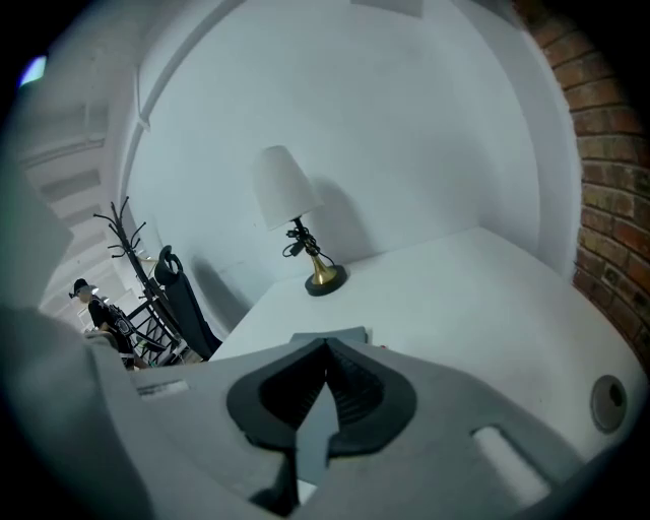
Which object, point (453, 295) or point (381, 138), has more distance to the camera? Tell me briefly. It would be point (381, 138).
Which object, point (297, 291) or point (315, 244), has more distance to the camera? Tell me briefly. It would be point (297, 291).
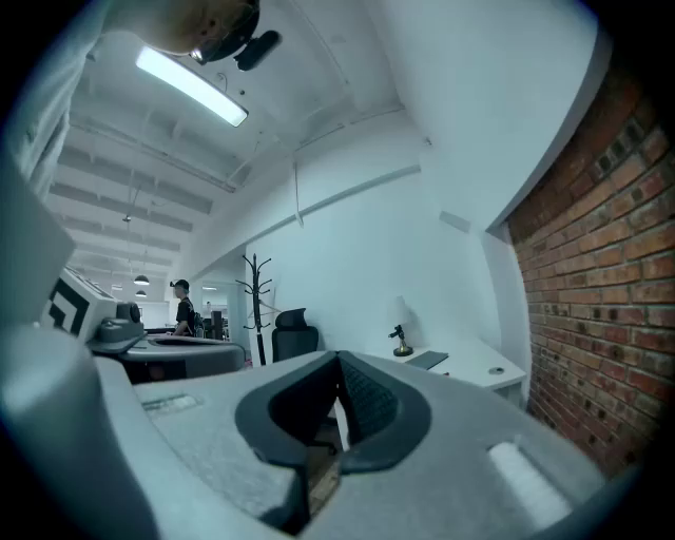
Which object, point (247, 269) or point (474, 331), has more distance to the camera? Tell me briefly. It would be point (247, 269).
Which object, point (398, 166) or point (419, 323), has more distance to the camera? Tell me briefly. It would be point (398, 166).
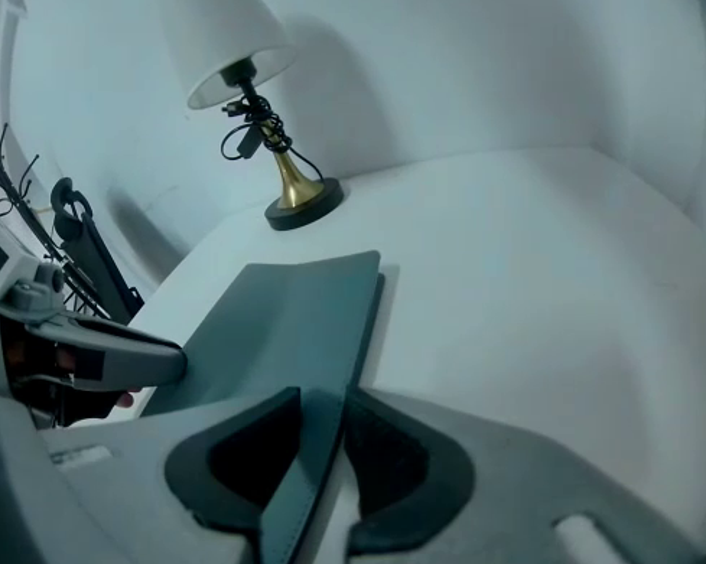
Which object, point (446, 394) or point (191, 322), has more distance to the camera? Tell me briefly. It would be point (191, 322).
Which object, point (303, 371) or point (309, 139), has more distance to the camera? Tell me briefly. It would be point (309, 139).
